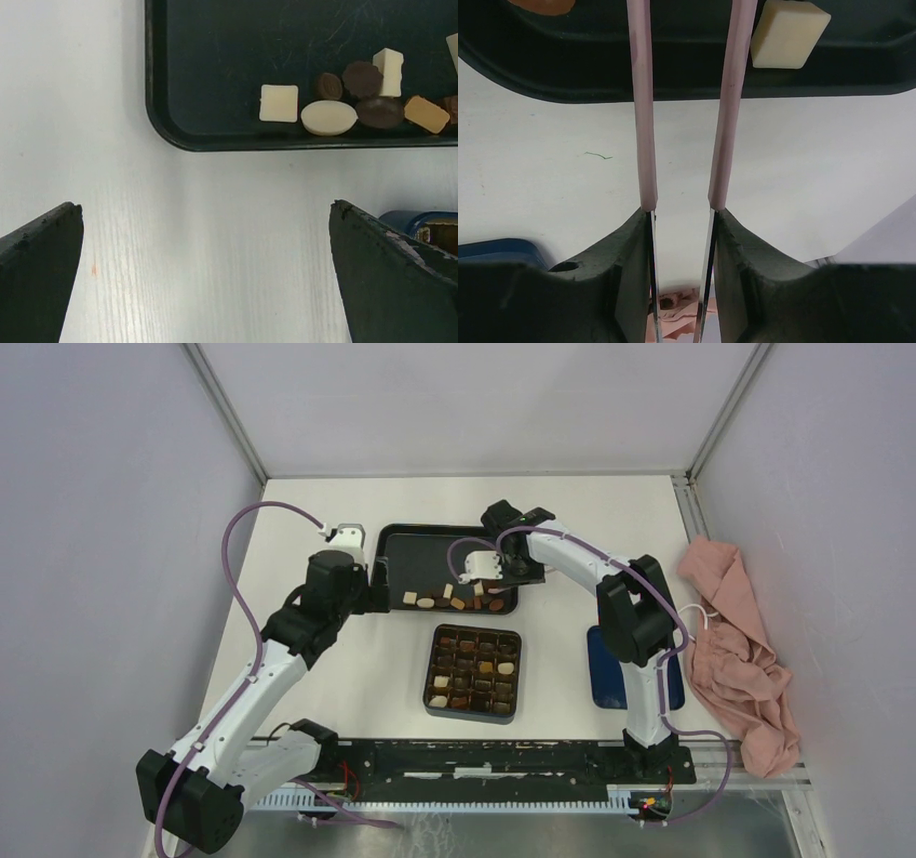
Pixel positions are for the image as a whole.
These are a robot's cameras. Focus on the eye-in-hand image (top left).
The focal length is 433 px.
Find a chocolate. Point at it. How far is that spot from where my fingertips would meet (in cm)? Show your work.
Where the fingertips would meet: at (204, 208), depth: about 14.9 cm
Chocolate: at (379, 104), depth: about 31.7 cm
Forward = object depth - fingertip depth = 31.7 - 14.9 = 16.8 cm
Right of the fingertips: about 12.7 cm
Down from the fingertips: about -5.6 cm
Total distance = sqrt(forward^2 + right^2 + down^2) = sqrt(16.8^2 + 12.7^2 + (-5.6)^2) = 21.8 cm
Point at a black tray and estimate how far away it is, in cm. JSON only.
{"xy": [160, 34], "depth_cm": 33.2}
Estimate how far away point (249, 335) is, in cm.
31.6
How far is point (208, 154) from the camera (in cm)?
33.0
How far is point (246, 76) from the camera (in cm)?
33.6
